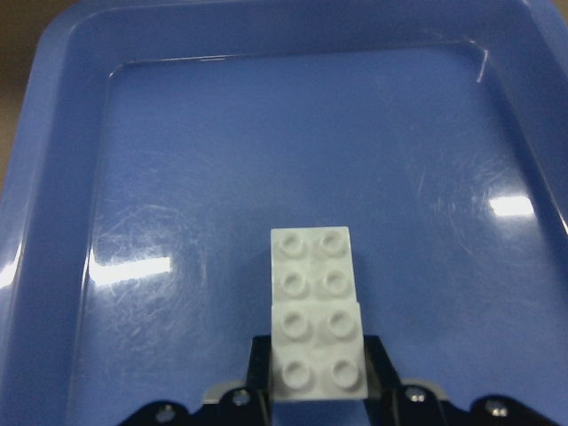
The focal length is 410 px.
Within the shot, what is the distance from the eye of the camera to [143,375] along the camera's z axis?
0.159m

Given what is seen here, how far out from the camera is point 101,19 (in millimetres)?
213

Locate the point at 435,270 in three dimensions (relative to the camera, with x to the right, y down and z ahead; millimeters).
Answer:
(64, 26, 179)

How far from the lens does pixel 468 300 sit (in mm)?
173

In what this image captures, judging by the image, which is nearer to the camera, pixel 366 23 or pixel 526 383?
pixel 526 383

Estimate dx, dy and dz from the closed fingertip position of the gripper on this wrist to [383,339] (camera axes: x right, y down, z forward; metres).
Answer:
(0.027, -0.008, 0.006)

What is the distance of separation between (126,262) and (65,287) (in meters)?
0.025

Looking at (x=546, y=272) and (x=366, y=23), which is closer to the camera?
(x=546, y=272)

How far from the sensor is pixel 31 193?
0.165 m

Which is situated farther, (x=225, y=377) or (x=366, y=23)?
(x=366, y=23)

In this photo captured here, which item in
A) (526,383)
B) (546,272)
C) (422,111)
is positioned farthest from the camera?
(422,111)

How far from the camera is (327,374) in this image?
138 mm

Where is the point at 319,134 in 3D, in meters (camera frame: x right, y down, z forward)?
(0.016, -0.039, 0.212)

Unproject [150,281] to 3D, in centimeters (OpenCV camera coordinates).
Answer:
(-6.0, 3.1, 17.6)

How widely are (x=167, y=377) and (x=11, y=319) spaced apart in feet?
0.194

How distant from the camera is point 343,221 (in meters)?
0.190

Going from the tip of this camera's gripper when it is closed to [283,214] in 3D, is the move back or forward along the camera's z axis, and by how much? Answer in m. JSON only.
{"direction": "forward", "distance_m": 0.031}

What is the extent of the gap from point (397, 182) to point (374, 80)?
6.6 centimetres

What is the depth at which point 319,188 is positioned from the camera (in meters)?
0.197

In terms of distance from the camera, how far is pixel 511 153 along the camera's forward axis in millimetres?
207

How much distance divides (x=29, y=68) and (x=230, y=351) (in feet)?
0.649

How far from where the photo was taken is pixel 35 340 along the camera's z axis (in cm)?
15.1

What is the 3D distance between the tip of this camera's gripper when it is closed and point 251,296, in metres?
0.038

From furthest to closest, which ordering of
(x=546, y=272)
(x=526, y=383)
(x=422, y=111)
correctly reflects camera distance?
1. (x=422, y=111)
2. (x=546, y=272)
3. (x=526, y=383)

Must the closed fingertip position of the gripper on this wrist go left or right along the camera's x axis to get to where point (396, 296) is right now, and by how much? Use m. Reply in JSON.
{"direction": "right", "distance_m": 0.034}

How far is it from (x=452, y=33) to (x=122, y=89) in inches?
7.49

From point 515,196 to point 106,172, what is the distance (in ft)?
0.651
